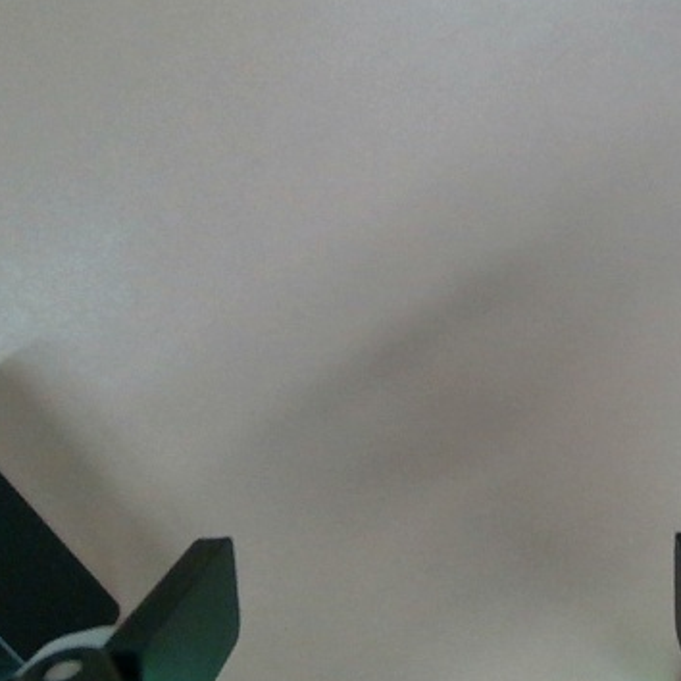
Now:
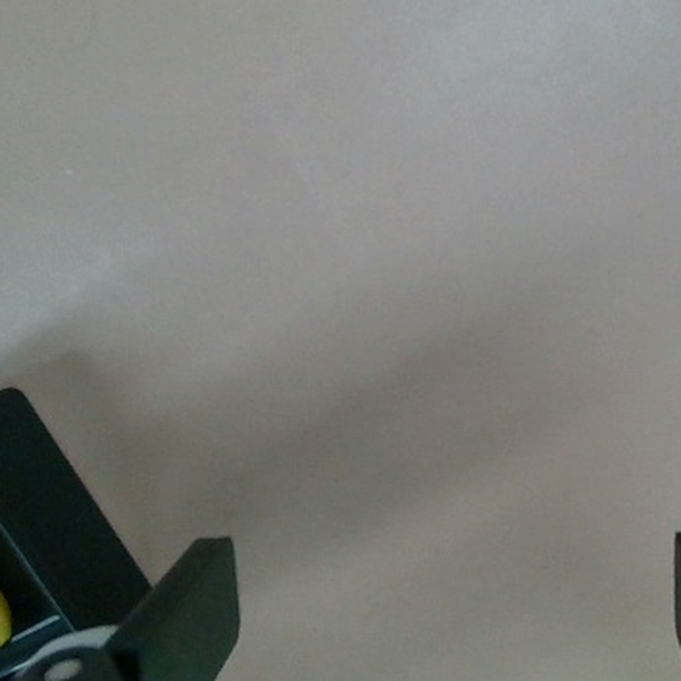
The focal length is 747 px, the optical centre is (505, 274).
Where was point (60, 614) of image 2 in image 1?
[6, 647]
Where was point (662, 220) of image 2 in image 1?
[605, 180]
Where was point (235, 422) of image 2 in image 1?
[176, 430]
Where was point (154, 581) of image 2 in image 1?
[118, 594]
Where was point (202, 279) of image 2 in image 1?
[121, 286]
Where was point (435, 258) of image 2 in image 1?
[364, 243]
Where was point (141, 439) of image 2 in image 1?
[82, 455]
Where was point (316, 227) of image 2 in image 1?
[233, 221]
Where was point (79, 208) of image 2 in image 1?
out of view
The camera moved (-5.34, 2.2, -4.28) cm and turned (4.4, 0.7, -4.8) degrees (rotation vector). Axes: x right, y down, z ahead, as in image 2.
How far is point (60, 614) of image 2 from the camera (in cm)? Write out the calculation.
In image 1: (6, 647)
Lens distortion: small
Without the rotation = (6, 647) rotated by (-4.4, -0.7, 4.8) degrees = (-62, 679)
Parallax in x = -62 - 60 = -122 px
Pixels from centre = -62 - 505 = -567 px
Depth = (focal length * move right - pixels from centre * move ahead) / parallax = (747 * (-5.34) - (-567) * (-4.28)) / (-122) = (-3988.98 - 2426.76) / (-122) = -6415.74 / (-122) = 52.6 cm
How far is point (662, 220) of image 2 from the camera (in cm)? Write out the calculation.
In image 1: (605, 180)
Lens distortion: small
Without the rotation = (605, 180) rotated by (-4.4, -0.7, 4.8) degrees = (600, 246)
Parallax in x = 600 - 662 = -62 px
Pixels from centre = 600 - 505 = 95 px
Depth = (focal length * move right - pixels from centre * move ahead) / parallax = (747 * (-5.34) - 95 * (-4.28)) / (-62) = (-3988.98 - (-406.6)) / (-62) = -3582.38 / (-62) = 57.8 cm
